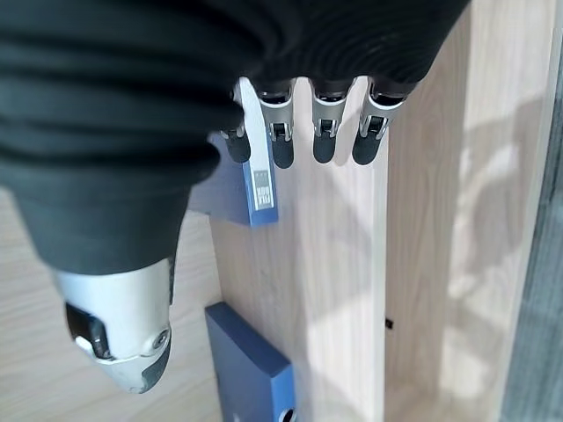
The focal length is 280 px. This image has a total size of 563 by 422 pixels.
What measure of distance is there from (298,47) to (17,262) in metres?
0.444

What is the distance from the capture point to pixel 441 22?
65 mm

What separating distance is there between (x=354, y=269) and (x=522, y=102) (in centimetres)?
42.1

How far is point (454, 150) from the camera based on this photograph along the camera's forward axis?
0.516m

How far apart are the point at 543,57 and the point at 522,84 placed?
4.1 centimetres

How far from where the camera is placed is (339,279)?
0.915 feet

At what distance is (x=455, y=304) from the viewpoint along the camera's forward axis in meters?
0.574

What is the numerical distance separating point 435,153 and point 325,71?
564 millimetres

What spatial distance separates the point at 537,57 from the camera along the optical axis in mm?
398

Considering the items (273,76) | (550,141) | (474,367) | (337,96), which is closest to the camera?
(273,76)

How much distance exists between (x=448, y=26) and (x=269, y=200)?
0.805 feet

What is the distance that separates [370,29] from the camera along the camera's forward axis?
6.4 centimetres

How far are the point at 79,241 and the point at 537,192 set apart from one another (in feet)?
2.076

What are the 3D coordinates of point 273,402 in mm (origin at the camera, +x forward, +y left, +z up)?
(381, -5, -240)

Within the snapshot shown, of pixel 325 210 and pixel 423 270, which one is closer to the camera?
pixel 325 210

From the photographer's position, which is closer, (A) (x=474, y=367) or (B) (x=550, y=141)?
(B) (x=550, y=141)

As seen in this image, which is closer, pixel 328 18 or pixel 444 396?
pixel 328 18

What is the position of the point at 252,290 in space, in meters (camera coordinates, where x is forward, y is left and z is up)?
(0.442, 0.027, -0.103)

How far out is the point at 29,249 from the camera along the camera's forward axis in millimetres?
361

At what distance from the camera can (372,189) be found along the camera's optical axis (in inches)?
8.89

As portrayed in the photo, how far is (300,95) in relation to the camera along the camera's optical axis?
0.252m

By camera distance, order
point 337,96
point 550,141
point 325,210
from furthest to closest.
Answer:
1. point 550,141
2. point 325,210
3. point 337,96

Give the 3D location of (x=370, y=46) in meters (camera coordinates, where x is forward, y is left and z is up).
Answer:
(0.070, -0.025, 0.045)
